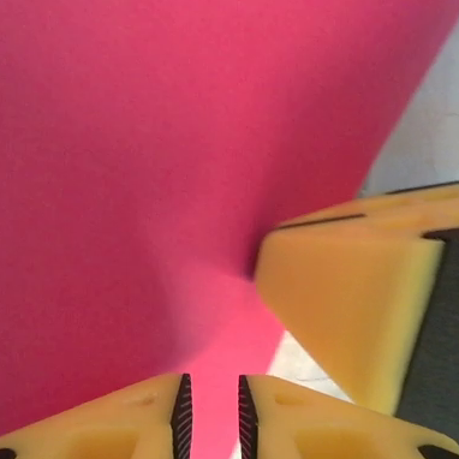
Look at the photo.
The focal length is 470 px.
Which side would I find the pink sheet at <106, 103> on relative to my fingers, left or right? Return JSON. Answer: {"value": "left"}
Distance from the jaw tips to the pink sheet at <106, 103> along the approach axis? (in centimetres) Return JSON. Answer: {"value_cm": 0.9}
